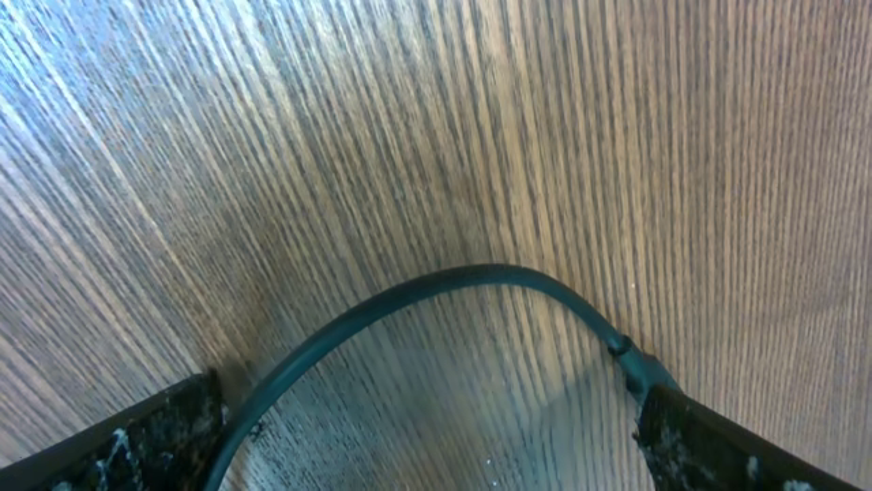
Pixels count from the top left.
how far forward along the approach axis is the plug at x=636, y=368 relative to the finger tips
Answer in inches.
0.9
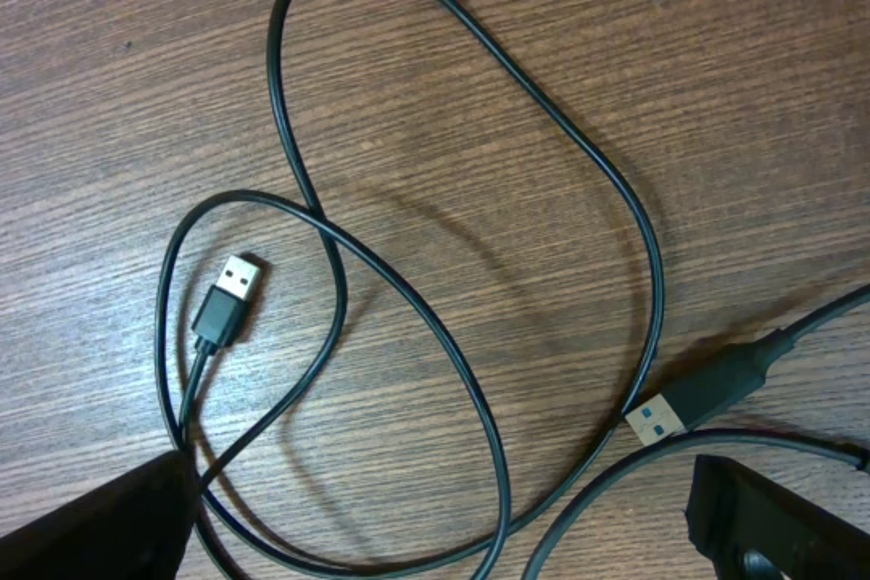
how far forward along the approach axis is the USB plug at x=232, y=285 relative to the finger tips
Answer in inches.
3.6
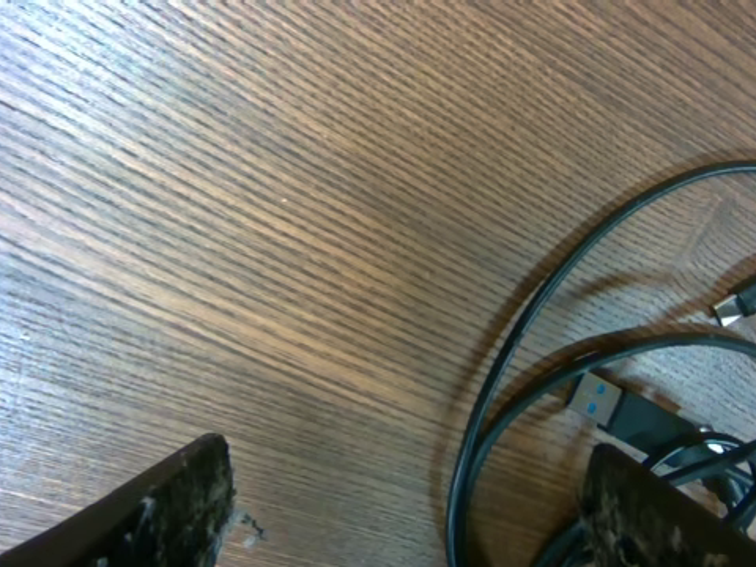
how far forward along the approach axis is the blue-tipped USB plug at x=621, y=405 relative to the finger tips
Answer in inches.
1.8
